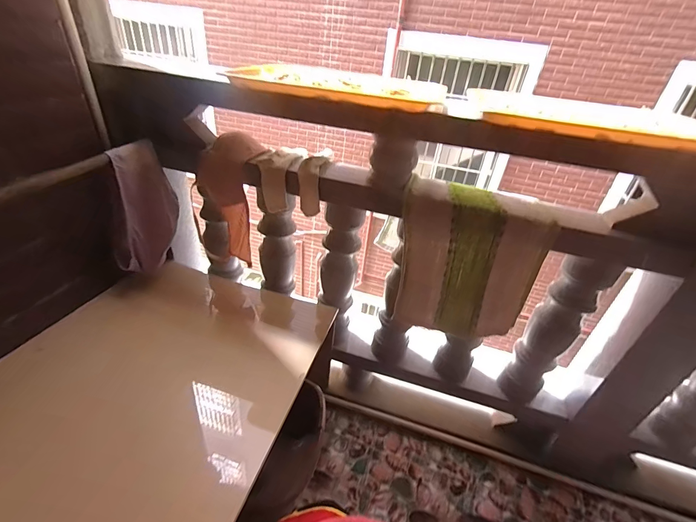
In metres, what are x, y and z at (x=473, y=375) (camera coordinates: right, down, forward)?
(0.378, 0.343, 1.009)

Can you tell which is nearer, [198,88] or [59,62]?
[59,62]

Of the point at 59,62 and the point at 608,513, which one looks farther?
the point at 608,513

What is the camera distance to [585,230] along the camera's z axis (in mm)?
709

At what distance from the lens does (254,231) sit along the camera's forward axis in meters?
0.972

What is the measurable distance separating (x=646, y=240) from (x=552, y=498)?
77.7 cm

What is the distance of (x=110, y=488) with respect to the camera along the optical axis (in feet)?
3.183

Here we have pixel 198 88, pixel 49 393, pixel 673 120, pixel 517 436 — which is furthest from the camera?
pixel 517 436

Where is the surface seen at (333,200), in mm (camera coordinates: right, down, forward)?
(-36, -146, 806)

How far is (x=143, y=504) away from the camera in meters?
1.042

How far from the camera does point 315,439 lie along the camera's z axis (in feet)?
2.690

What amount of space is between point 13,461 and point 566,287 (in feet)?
4.358

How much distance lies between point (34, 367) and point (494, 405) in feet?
3.777

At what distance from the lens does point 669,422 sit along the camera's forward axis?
875 millimetres

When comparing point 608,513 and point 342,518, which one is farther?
point 608,513

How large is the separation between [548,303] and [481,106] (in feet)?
1.695

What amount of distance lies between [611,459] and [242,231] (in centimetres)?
127.5

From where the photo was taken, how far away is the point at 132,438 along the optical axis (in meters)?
1.004

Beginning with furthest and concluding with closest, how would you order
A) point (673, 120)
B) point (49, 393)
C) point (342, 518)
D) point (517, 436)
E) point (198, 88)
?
point (517, 436) → point (198, 88) → point (49, 393) → point (673, 120) → point (342, 518)

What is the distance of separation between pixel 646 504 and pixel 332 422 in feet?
3.054

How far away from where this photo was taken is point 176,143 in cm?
98.2

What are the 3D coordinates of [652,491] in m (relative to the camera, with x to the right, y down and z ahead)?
(0.879, 0.665, 0.969)

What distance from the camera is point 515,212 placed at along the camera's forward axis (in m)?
0.687
